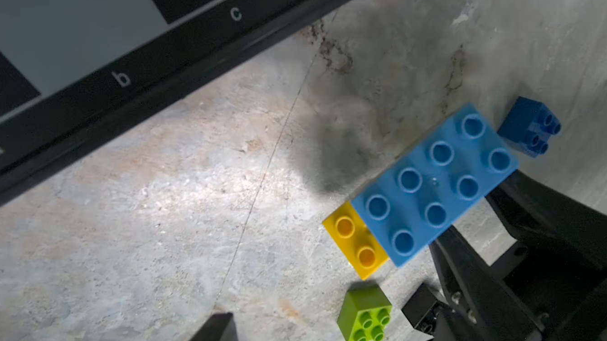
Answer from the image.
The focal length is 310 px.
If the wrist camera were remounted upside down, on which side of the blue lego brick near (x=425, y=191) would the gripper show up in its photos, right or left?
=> right
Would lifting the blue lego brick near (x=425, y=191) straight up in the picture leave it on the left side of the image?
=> no
